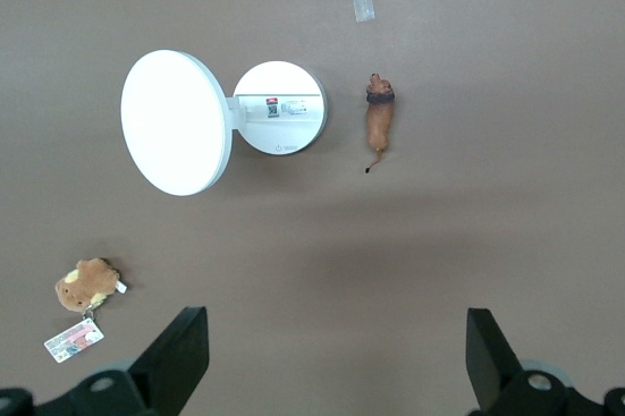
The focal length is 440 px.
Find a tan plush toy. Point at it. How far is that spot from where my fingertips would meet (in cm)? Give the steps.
Where the fingertips would meet: at (338, 318), depth ≈ 16.4 cm
Tan plush toy: at (86, 286), depth ≈ 60.1 cm
Forward = object depth - fingertip depth = 60.1 - 16.4 = 43.7 cm
Right of the fingertips ≈ -37.5 cm
Down from the fingertips ≈ 12.3 cm
Straight-line distance = sqrt(forward^2 + right^2 + down^2) = sqrt(43.7^2 + (-37.5)^2 + 12.3^2) = 58.9 cm
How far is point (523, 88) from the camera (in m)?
0.56
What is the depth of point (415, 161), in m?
0.58
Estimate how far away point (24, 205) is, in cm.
62.1
